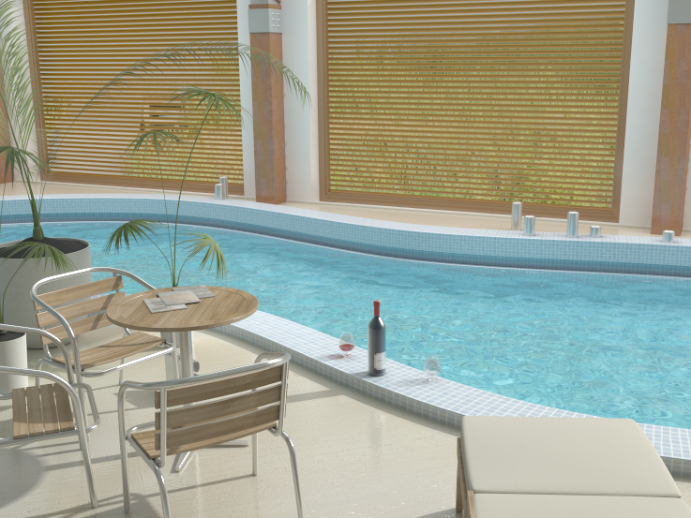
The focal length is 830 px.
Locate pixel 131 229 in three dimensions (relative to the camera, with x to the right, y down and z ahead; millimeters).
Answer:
(-1357, -184, 5323)

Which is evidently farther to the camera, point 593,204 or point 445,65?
point 593,204

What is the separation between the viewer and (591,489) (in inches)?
109

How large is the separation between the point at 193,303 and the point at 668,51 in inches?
257

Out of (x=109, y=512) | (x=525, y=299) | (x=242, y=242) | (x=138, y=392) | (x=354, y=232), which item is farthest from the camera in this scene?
(x=242, y=242)

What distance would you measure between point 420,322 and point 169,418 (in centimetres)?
396

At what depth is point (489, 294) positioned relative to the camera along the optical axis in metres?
7.63

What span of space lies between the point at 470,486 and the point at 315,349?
2.48m

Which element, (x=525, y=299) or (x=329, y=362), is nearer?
(x=329, y=362)

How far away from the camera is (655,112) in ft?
29.4

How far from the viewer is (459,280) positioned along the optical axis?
26.7 feet

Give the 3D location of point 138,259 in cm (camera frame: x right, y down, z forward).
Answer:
(-227, 0, 918)

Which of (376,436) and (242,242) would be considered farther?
(242,242)

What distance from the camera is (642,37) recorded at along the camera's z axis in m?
8.87

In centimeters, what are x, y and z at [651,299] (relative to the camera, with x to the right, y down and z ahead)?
(276, 36, 743)

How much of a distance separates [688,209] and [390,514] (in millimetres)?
6812

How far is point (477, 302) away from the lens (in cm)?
740

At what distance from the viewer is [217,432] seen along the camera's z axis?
3.21 meters

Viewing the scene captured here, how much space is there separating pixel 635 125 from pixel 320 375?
5700 mm

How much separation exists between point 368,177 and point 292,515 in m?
8.04

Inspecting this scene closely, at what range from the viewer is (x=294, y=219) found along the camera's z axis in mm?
9885

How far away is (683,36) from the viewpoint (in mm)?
8421

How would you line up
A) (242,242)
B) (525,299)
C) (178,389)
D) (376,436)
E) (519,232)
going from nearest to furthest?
(178,389) < (376,436) < (525,299) < (519,232) < (242,242)
